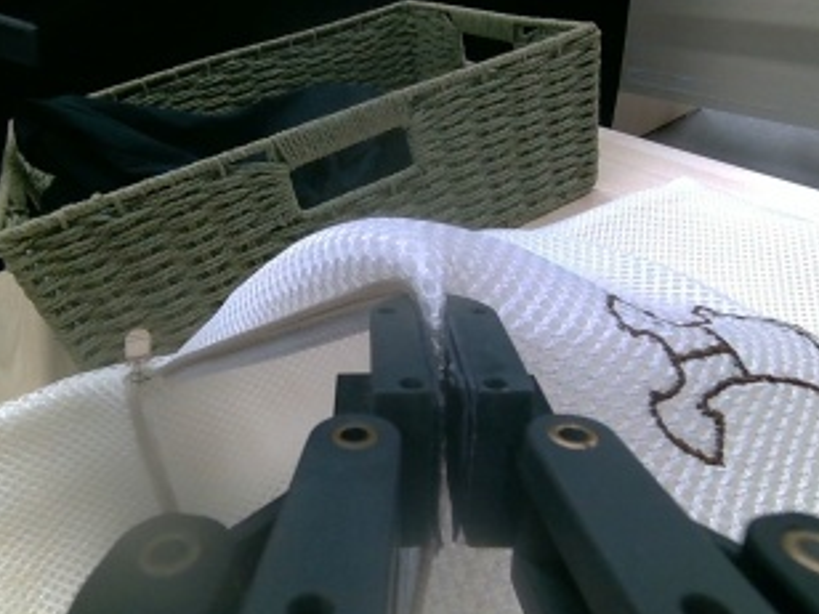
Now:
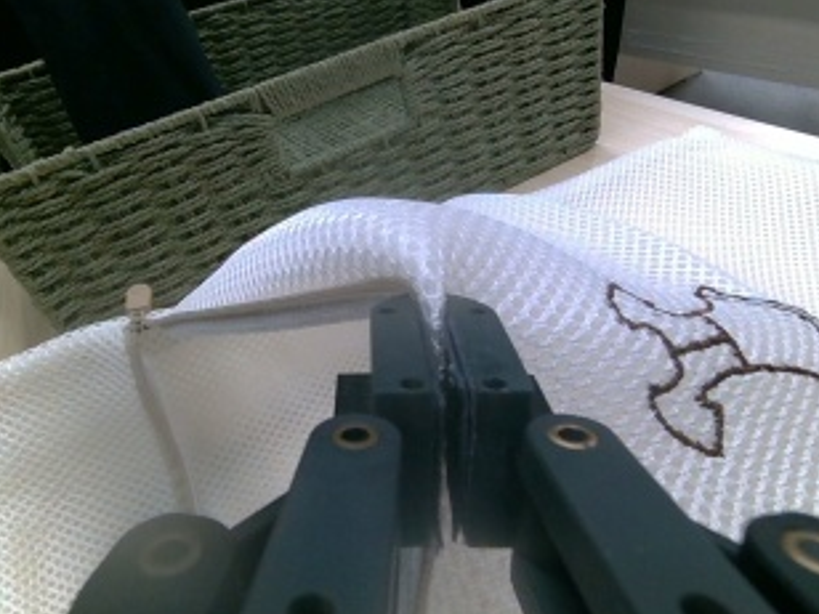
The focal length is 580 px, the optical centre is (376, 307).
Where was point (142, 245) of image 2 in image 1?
[160, 285]
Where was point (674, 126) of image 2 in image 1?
[668, 172]
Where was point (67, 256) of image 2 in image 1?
[90, 295]
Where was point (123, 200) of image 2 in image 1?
[145, 243]
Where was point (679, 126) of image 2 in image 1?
[673, 172]
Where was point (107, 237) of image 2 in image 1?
[128, 277]
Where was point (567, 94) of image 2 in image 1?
[566, 142]
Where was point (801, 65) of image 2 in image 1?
[797, 104]
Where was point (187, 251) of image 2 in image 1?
[202, 290]
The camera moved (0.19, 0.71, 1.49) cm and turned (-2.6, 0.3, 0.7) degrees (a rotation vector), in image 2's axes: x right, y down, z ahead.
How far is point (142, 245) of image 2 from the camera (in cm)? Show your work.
Same point in image 1: (160, 285)
Lens distortion: small
Corrected for the turn = (160, 285) rotated by (2.6, -0.3, -0.7) degrees = (156, 261)
Shift in y = 261 - 245 = 16 px
Pixels from centre = 261 - 307 = -46 px
Depth = (focal length * move down - pixels from centre * move ahead) / shift = (580 * 0.71 - (-46) * 1.49) / 16 = (411.8 - (-68.54)) / 16 = 480.34 / 16 = 30.0 cm
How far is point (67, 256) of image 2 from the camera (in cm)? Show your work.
Same point in image 1: (90, 295)
Lens distortion: small
Corrected for the turn = (90, 295) rotated by (2.6, -0.3, -0.7) degrees = (85, 272)
Shift in x = 85 - 67 = 18 px
Pixels from centre = 85 - 376 = -291 px
Depth = (focal length * move right - pixels from centre * move ahead) / shift = (580 * 0.19 - (-291) * 1.49) / 18 = (110.2 - (-433.59)) / 18 = 543.79 / 18 = 30.2 cm
